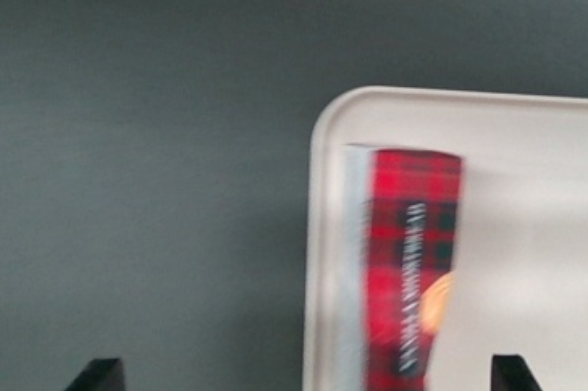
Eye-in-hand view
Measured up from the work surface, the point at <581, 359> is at 0.0 centimetres.
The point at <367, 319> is 10.1 centimetres above the work surface.
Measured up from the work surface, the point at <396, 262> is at 10.8 centimetres.
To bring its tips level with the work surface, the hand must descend 19.4 centimetres.
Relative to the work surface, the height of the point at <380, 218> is 10.7 centimetres.
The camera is 35.7 centimetres above the work surface.
